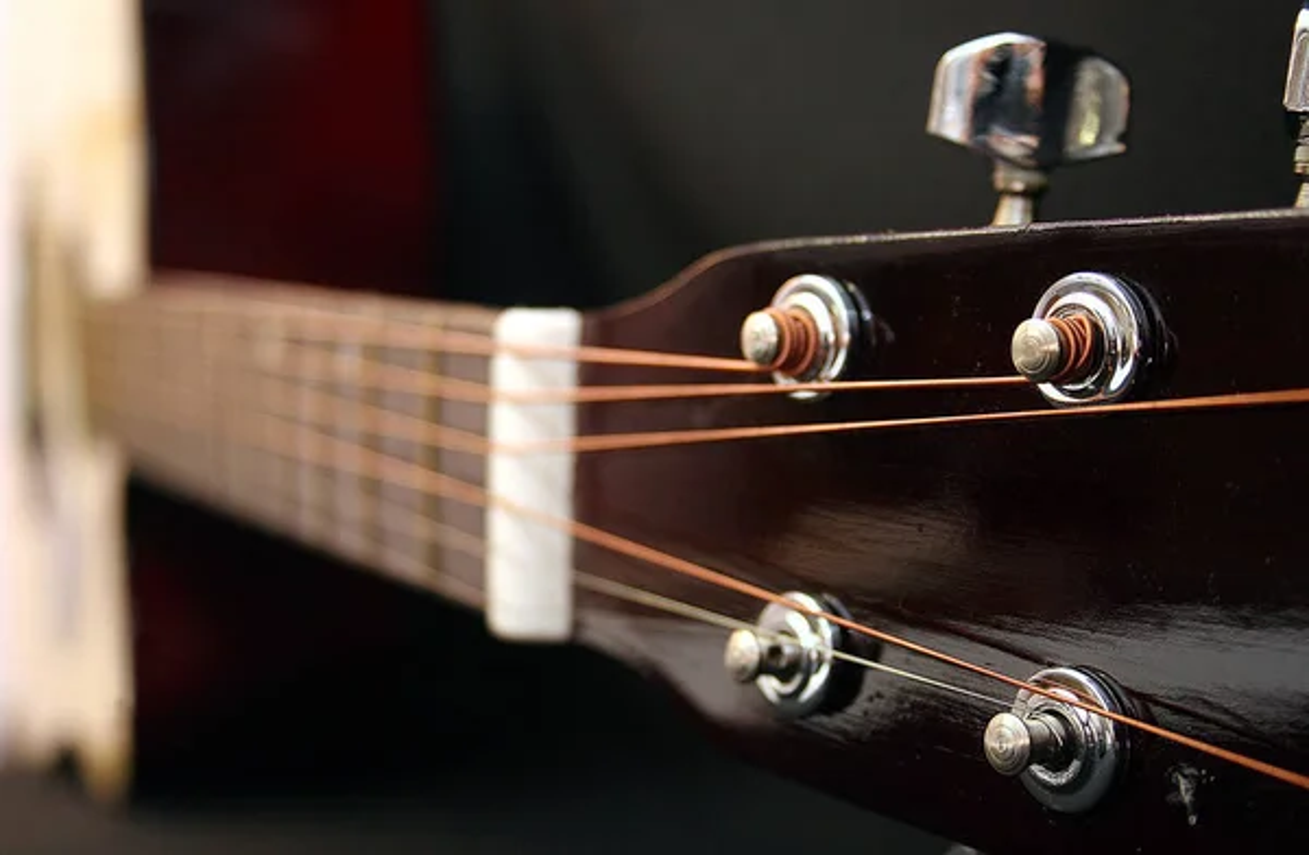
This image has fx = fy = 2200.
> I need to know: is the guitar neck at (x=308, y=415) over 0.8 m from the camera? True or false?
false
> Compare the depth of the point at (x=142, y=1) and the tuning peg at (x=1028, y=112); which is closer to the camera?
tuning peg at (x=1028, y=112)
> What's the distance to the string post at (x=1061, y=738) from the camera position? I need it in metres.
0.235
> Depth estimate for the point at (x=649, y=454), please. I need it in metres.
0.294
> How far back from the lens is the point at (x=217, y=42)? I need it in metres.
0.505
> Need depth of the point at (x=635, y=217) from the camera. I need it in metres.
0.396
